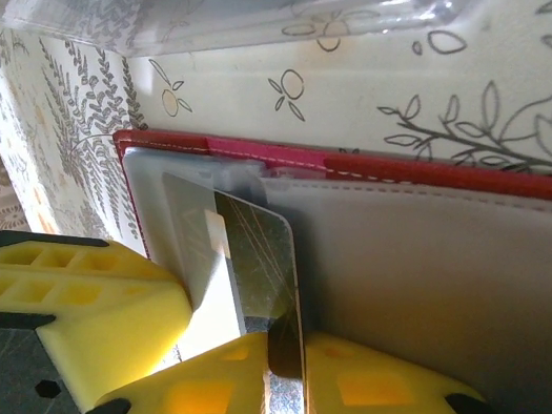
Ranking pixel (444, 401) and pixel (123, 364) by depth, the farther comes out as pixel (123, 364).
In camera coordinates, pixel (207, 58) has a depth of 9.4 centimetres.
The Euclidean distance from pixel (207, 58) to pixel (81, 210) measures 20.4 centimetres.
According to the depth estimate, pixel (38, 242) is 13.8 centimetres from the camera.
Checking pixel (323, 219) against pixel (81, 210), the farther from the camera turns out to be pixel (81, 210).
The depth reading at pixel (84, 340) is 10.5 centimetres.
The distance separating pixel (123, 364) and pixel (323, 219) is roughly 7.5 centimetres.
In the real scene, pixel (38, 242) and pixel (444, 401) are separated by 13.1 centimetres, point to point.
